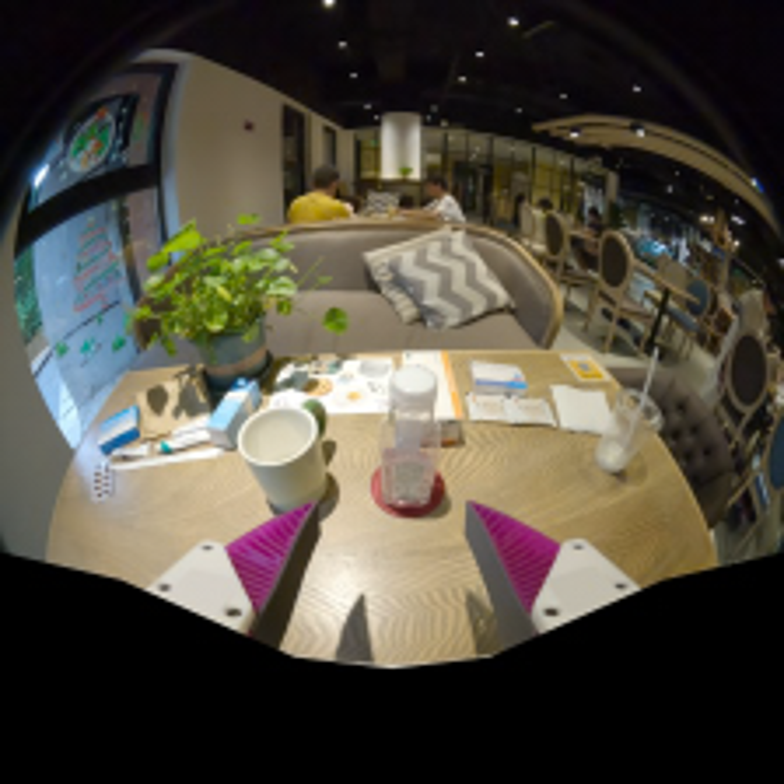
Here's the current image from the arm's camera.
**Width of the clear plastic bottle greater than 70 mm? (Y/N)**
N

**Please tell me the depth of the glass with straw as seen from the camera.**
306 mm

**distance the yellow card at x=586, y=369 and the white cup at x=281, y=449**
608 mm

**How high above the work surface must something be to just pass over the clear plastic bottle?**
165 mm

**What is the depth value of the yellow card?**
569 mm

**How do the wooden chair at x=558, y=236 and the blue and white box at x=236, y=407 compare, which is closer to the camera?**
the blue and white box

